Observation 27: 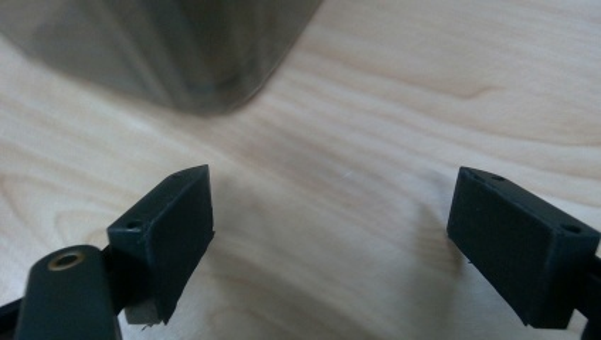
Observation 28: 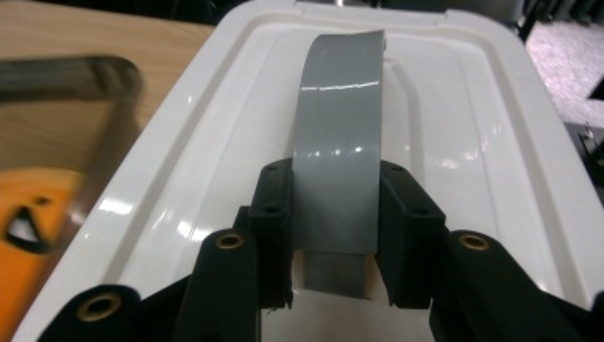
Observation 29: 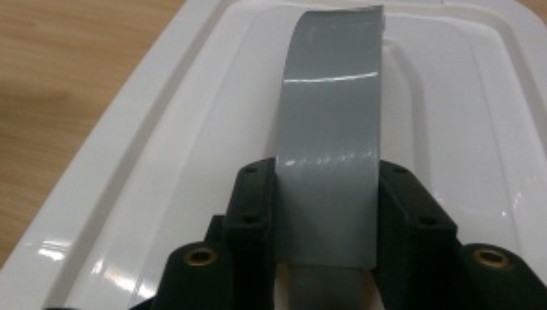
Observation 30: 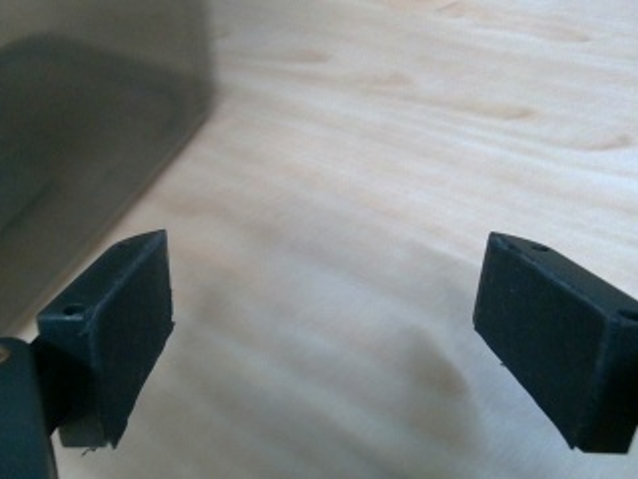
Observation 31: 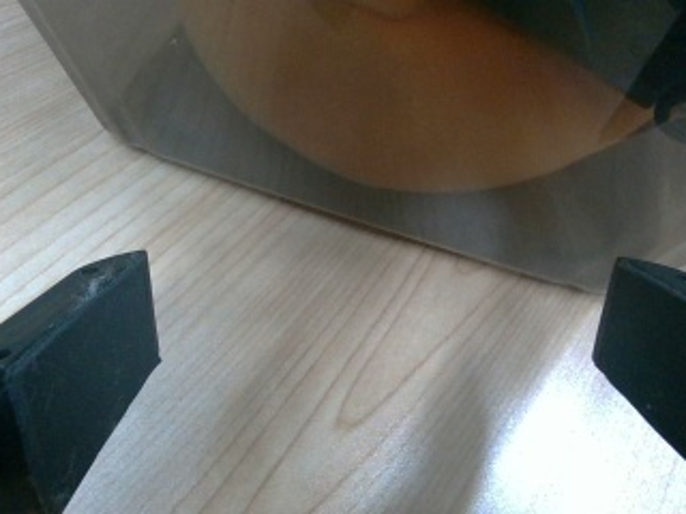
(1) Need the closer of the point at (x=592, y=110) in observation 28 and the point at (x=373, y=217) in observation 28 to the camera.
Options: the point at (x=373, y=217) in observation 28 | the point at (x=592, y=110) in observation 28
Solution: the point at (x=373, y=217) in observation 28
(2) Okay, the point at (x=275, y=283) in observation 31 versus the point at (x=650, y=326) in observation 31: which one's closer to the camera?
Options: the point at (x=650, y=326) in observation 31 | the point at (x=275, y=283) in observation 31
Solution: the point at (x=650, y=326) in observation 31
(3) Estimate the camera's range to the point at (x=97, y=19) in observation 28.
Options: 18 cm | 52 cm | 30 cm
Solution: 52 cm
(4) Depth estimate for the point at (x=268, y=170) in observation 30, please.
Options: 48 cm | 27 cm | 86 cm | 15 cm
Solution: 15 cm
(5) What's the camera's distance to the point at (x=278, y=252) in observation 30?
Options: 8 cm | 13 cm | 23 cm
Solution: 13 cm
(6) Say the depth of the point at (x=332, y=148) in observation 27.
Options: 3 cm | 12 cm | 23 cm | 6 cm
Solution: 12 cm
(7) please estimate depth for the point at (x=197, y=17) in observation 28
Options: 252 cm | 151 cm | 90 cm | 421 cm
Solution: 151 cm
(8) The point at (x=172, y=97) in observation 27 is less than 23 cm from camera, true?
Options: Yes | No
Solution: Yes
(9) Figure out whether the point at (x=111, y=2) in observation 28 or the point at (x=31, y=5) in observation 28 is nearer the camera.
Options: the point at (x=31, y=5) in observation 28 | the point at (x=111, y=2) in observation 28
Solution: the point at (x=31, y=5) in observation 28
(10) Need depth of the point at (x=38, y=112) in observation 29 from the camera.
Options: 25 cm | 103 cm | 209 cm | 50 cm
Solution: 25 cm
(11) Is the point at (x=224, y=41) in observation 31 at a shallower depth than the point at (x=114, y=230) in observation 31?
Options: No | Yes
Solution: Yes
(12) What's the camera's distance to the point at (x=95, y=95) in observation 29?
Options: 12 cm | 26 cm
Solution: 26 cm
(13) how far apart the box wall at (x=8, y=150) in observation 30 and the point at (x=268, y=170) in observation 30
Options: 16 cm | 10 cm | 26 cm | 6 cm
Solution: 10 cm
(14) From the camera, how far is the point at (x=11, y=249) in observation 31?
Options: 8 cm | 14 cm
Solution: 14 cm
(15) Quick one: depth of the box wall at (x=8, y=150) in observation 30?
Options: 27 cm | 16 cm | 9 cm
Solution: 16 cm
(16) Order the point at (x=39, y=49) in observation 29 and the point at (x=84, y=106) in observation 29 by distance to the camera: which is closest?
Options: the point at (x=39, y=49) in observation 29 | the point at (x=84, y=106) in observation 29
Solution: the point at (x=84, y=106) in observation 29
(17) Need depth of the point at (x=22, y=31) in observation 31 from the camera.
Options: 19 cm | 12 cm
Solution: 19 cm
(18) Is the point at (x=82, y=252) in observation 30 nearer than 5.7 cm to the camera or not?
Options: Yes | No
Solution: No
